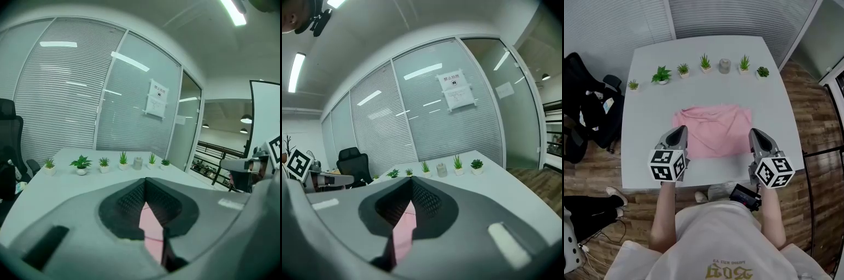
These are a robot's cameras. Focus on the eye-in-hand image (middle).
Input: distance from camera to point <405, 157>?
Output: About 109.4 cm from the camera.
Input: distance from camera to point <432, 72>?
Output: About 89.2 cm from the camera.
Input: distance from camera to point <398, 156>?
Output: About 111.6 cm from the camera.
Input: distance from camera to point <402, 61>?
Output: About 93.7 cm from the camera.
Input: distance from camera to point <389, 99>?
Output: About 104.5 cm from the camera.
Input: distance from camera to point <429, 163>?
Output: About 85.0 cm from the camera.
